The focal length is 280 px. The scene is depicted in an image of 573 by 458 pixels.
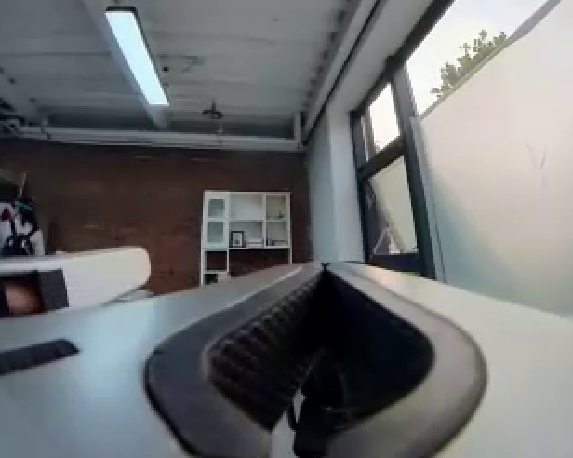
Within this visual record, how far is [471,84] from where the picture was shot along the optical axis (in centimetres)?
113.7

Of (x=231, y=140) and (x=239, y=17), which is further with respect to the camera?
(x=231, y=140)

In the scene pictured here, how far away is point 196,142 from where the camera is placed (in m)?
3.380

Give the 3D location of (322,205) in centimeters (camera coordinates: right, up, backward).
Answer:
(39.4, 24.5, -308.4)

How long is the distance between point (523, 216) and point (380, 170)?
146.4 cm

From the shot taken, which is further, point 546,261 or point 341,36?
point 341,36

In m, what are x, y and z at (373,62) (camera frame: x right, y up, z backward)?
(0.682, 1.286, -1.859)

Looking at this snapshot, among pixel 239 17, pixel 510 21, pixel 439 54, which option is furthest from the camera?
pixel 239 17

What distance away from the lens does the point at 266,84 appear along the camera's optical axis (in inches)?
105.64

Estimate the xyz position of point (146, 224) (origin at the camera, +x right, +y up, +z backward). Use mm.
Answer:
(-1740, -14, -3451)

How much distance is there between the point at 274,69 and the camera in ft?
7.918

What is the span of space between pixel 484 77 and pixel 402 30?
790 millimetres

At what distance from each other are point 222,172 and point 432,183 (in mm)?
2723

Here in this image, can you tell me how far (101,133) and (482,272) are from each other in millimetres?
4082

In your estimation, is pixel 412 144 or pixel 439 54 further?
pixel 412 144

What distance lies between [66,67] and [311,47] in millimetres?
2604

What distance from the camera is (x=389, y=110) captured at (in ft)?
7.106

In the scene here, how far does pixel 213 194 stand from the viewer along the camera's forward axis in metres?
3.323

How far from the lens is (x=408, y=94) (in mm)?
1734

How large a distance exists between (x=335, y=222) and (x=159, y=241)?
7.154ft

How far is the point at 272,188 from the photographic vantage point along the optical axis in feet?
12.256

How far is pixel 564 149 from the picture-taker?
0.735 metres

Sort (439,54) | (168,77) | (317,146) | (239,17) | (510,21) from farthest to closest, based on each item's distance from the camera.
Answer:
(317,146)
(168,77)
(239,17)
(439,54)
(510,21)
